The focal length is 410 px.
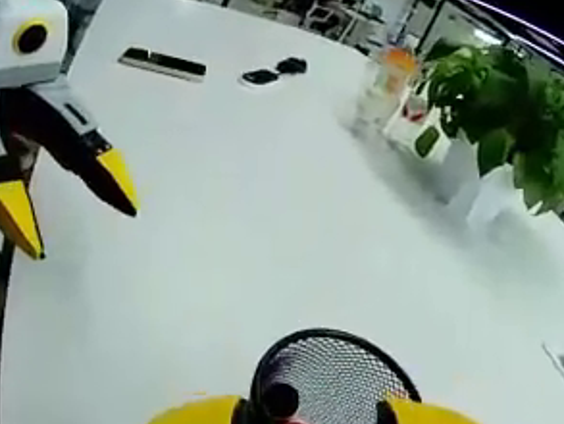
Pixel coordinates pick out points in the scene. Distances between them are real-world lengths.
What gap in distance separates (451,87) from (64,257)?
59.3cm

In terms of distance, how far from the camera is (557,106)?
1.619ft

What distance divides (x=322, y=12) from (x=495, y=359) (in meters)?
5.53

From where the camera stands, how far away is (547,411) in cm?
33.8

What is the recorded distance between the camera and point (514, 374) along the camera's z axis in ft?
1.22

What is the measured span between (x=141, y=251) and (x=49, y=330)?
0.11 meters

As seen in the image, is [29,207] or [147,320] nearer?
[29,207]

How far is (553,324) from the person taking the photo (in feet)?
1.61

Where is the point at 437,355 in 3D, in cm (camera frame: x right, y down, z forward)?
(15.1, 14.0, 35.9)

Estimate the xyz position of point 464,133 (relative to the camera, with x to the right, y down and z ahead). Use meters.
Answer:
(0.297, -0.129, 0.610)

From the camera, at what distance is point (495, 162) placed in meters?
0.51

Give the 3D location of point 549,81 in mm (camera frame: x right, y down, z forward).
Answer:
(391, -194, 484)

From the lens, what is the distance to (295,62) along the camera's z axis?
1056 millimetres

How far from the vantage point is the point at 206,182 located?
453 mm

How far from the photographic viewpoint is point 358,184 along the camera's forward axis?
0.60 metres

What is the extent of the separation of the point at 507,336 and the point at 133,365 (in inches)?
16.42

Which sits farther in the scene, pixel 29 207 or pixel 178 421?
pixel 29 207

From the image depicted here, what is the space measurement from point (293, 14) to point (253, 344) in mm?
5572

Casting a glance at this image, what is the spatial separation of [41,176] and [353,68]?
49.82 inches

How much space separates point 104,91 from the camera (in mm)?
542

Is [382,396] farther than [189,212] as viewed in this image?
No

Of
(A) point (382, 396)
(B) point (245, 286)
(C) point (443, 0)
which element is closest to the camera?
(A) point (382, 396)

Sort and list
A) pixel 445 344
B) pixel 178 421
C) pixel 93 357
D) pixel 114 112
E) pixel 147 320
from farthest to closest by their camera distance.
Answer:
pixel 114 112 → pixel 445 344 → pixel 147 320 → pixel 93 357 → pixel 178 421
